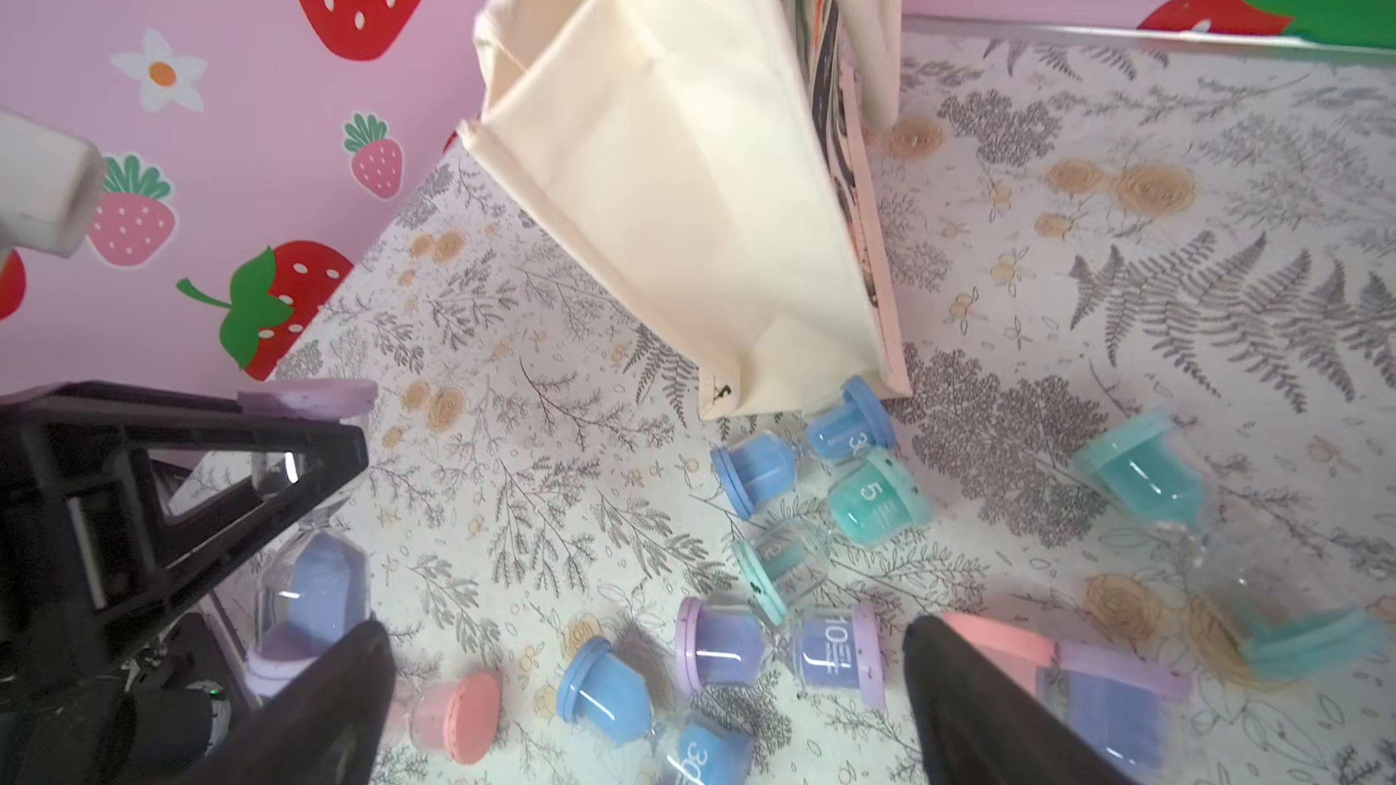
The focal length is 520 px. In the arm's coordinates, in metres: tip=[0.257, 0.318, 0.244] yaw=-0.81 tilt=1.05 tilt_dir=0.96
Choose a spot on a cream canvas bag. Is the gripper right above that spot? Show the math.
Cream canvas bag: pixel (666, 129)
Where the gripper would land: (792, 687)
Error right in the image ≈ 0.000 m
Error up in the image ≈ 0.168 m
Image right, in the arm's axes = (cos(yaw), sin(yaw)) = (cos(-0.81), sin(-0.81)) = (0.689, -0.724)
Image up, in the arm's axes = (-sin(yaw), cos(yaw)) = (0.724, 0.689)
Move = error right * image right + error up * image up = 0.000 * (0.689, -0.724) + 0.168 * (0.724, 0.689) = (0.122, 0.116) m
Target = tip + move = (0.257, 0.318) + (0.122, 0.116) = (0.379, 0.434) m
Distance to move = sqrt(0.122^2 + 0.116^2) = 0.168 m
Lined up (within 0.02 m)? 0.168 >= 0.02, so no
